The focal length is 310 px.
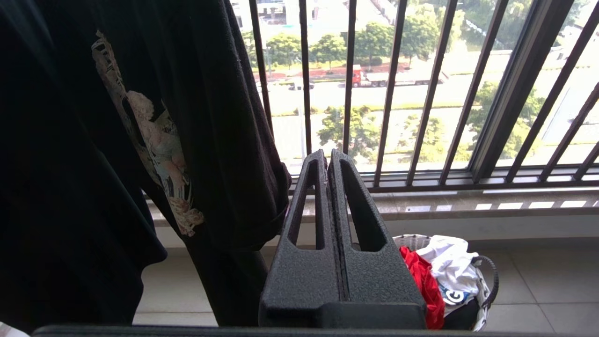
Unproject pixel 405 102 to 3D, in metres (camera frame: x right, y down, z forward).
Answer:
(0.344, -0.217, 0.962)

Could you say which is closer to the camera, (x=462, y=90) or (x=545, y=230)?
(x=462, y=90)

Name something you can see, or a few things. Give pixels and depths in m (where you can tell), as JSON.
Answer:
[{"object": "hanging black printed T-shirt", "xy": [140, 141]}, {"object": "white garment", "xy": [448, 263], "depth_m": 0.875}]

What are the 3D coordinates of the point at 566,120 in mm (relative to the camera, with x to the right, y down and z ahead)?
(904, -165, 1006)

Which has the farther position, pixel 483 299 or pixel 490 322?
pixel 490 322

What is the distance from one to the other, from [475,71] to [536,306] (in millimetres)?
895

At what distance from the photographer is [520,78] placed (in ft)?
2.93

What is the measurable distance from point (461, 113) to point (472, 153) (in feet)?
0.77

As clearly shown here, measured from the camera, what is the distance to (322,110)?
98.7cm

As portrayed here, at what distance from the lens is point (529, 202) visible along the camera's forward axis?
111.6cm

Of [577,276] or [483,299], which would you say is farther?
[577,276]

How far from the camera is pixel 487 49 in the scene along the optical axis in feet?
2.73

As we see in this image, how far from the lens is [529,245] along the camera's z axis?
124.8 cm

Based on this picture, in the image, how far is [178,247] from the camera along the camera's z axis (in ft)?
4.30

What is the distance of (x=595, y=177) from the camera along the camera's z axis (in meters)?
1.11

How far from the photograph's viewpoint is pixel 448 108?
0.98 metres

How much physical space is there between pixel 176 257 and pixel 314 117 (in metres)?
0.89

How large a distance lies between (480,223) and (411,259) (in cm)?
53.0
